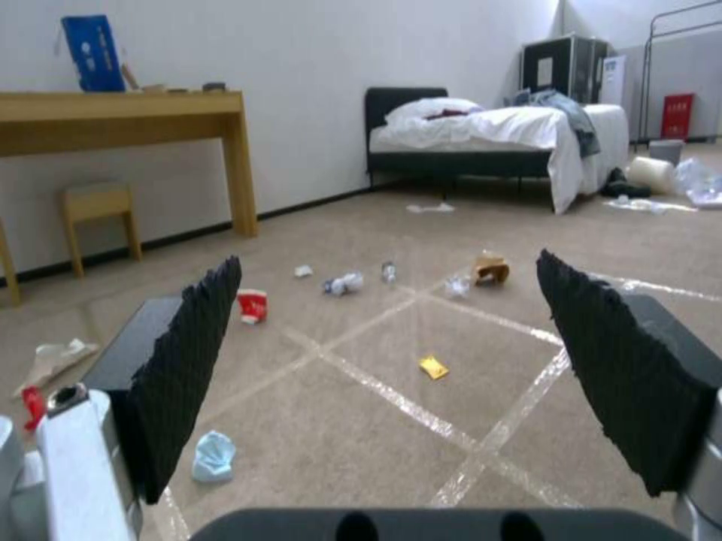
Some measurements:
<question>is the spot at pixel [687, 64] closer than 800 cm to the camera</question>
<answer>yes</answer>
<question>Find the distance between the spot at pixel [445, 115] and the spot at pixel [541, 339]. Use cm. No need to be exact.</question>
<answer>The distance is about 287 cm.</answer>
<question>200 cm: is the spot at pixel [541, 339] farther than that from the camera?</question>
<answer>no</answer>
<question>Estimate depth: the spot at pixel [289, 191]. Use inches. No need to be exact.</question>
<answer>About 131 in.</answer>
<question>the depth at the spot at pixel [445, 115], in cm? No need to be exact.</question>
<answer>Approximately 370 cm.</answer>
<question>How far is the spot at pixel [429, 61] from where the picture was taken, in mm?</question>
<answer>Roughly 4433 mm.</answer>
